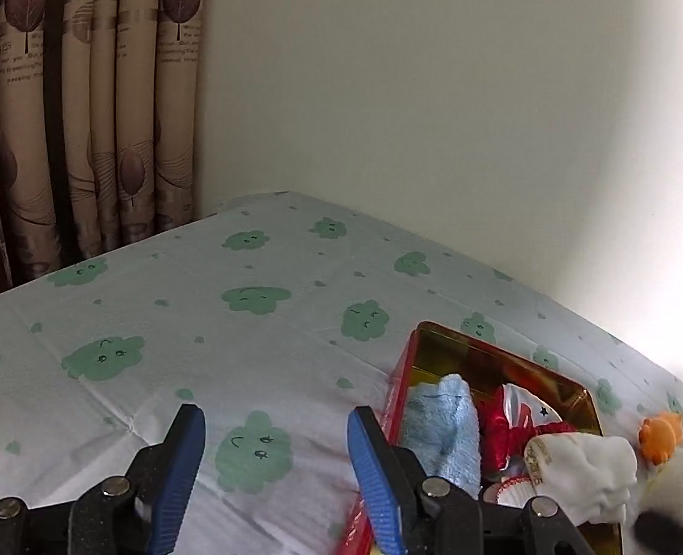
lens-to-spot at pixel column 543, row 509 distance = 6.4 cm
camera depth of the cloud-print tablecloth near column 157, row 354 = 25.0 cm
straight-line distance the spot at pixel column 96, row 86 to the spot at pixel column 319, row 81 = 37.6 cm
